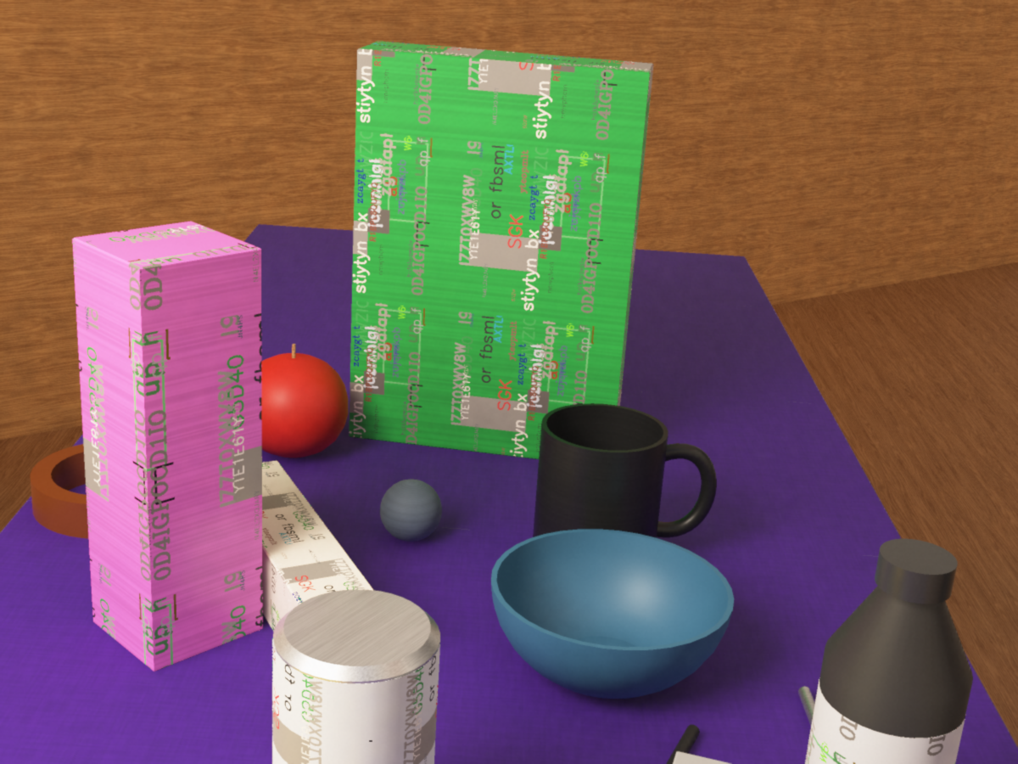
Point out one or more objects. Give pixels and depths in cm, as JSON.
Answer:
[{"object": "ball", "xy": [411, 510], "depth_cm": 83.3}, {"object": "bowl", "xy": [610, 609], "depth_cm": 76.7}]

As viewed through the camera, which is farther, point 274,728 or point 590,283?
point 590,283

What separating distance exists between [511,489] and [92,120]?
226.5 cm

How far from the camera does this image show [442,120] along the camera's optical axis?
91.4 centimetres

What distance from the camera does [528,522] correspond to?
0.891 metres

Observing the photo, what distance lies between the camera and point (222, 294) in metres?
0.659

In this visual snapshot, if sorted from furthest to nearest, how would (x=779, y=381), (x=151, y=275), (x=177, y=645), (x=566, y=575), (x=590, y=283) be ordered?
(x=779, y=381)
(x=590, y=283)
(x=566, y=575)
(x=177, y=645)
(x=151, y=275)

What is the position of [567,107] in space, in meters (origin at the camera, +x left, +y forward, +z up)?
(-0.040, 0.898, 0.186)

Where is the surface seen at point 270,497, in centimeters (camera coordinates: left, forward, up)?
(14.5, 80.5, -7.0)

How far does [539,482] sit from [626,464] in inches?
2.52

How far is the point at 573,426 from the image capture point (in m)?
0.848

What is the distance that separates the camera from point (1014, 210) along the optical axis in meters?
5.058

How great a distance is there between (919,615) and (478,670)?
0.904 ft

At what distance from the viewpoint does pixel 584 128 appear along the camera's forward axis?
90.1cm

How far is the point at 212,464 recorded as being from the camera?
2.248 feet

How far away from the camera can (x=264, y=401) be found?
92.6cm

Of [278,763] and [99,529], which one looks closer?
[278,763]

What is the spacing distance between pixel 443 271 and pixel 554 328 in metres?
0.090
